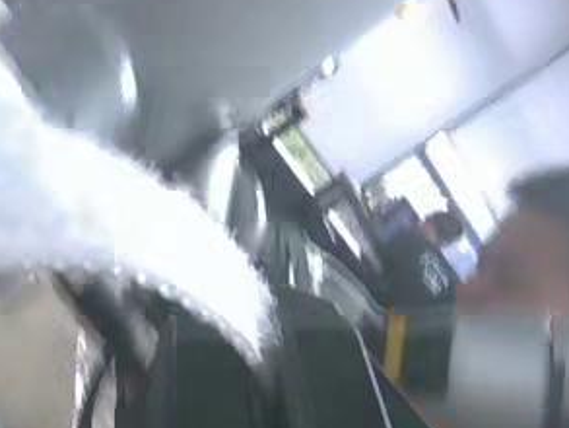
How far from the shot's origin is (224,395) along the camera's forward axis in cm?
6.7

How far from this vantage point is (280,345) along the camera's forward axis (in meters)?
0.072

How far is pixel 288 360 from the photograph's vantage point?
0.070 metres

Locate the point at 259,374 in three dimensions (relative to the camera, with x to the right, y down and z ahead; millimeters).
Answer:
(-2, 15, 69)

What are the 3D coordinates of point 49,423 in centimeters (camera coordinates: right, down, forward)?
(-10.0, 8.9, 31.2)

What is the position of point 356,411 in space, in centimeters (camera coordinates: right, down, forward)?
(0.6, 1.7, 6.6)

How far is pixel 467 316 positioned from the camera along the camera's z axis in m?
0.373

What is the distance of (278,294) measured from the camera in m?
0.078

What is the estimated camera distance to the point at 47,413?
0.315 meters

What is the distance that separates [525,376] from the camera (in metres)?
0.344

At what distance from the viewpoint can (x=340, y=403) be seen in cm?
6.7

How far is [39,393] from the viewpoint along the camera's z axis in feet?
1.054
